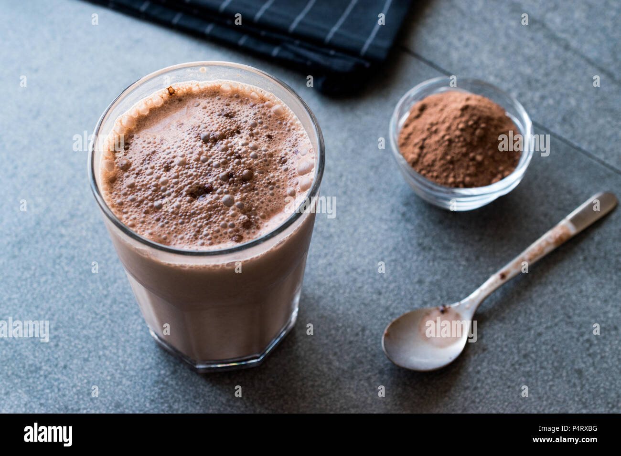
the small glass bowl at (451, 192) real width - 2.7 inches.
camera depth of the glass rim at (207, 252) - 11.9 inches.
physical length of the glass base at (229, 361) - 2.3 inches.
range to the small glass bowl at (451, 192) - 16.6 inches.
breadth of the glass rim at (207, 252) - 3.3 inches.
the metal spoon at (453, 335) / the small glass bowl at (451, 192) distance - 2.7 inches.
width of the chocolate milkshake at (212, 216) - 3.1 inches.
